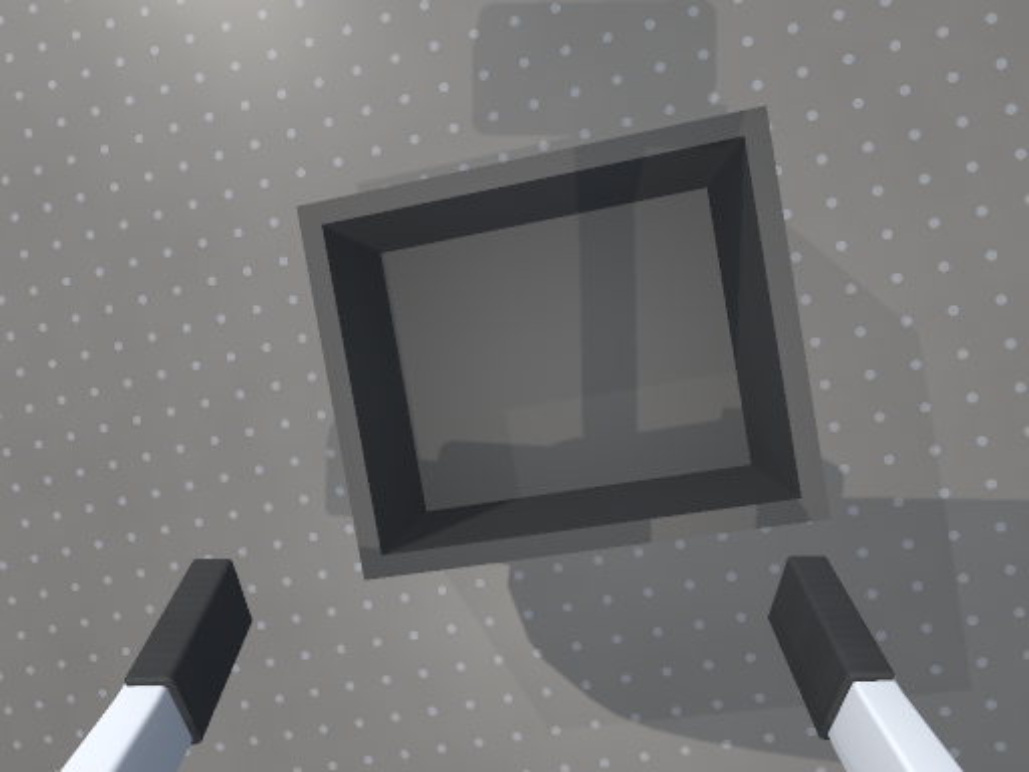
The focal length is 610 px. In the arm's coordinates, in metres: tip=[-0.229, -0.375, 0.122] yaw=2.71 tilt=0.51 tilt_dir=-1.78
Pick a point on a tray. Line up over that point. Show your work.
Tray: at (567, 350)
Spot straight below the gripper: (523, 550)
Offset right in the picture ≈ 0.009 m
Offset up in the picture ≈ 0.047 m
Picture right, in the arm's axes = (cos(yaw), sin(yaw)) = (cos(2.71), sin(2.71)) = (-0.908, 0.418)
Picture up, in the arm's axes = (-sin(yaw), cos(yaw)) = (-0.418, -0.908)
Move = offset right × picture right + offset up × picture up = 0.009 × (-0.908, 0.418) + 0.047 × (-0.418, -0.908) = (-0.028, -0.039) m
New position = tip + move = (-0.229, -0.375) + (-0.028, -0.039) = (-0.257, -0.414) m
Length of the move = √((-0.028)² + (-0.039)²) = 0.048 m
Lined up before the move (within 0.02 m)? 0.048 ≥ 0.02, so no
